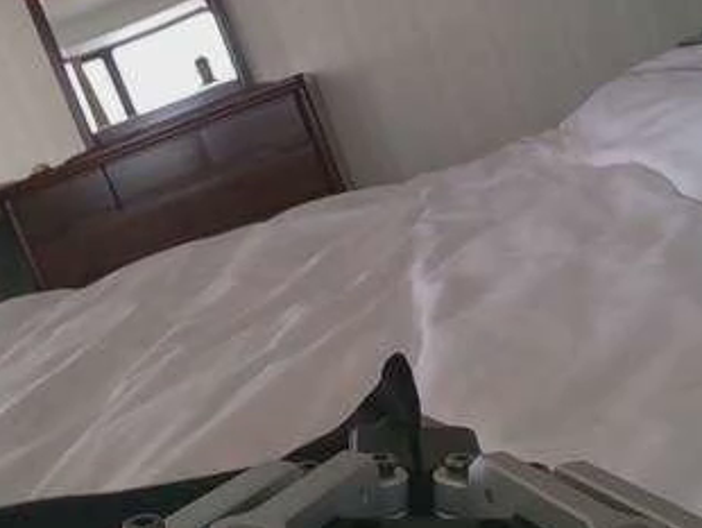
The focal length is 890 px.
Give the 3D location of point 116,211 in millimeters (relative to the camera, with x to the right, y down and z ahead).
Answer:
(-812, -182, 3096)

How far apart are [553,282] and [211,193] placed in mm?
2550

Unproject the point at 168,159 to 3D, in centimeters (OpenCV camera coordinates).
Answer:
(-62.4, -35.9, 305.3)

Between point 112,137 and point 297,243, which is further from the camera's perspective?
point 112,137

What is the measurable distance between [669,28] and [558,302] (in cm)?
308.7

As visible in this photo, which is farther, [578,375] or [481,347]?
[481,347]

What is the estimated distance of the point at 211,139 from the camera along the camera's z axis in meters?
3.031

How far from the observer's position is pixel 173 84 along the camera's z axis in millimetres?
3429

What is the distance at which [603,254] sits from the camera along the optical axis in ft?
2.032

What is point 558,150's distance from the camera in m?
1.265

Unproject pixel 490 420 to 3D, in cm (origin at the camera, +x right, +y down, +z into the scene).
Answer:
(7.2, 8.0, 45.5)

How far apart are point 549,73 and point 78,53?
1816 millimetres

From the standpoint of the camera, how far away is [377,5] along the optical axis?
11.024 ft

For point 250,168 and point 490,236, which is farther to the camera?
point 250,168

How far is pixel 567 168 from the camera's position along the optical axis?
109.8 centimetres

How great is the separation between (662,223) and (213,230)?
2.550 m

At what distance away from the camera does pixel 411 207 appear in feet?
4.033

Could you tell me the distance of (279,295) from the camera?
3.045 ft

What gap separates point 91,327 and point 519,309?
67.2 centimetres

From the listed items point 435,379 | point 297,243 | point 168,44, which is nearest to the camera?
point 435,379

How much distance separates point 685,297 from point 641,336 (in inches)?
1.81

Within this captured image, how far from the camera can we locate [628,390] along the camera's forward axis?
0.420 m

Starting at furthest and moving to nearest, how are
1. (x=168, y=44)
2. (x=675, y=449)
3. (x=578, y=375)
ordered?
(x=168, y=44), (x=578, y=375), (x=675, y=449)
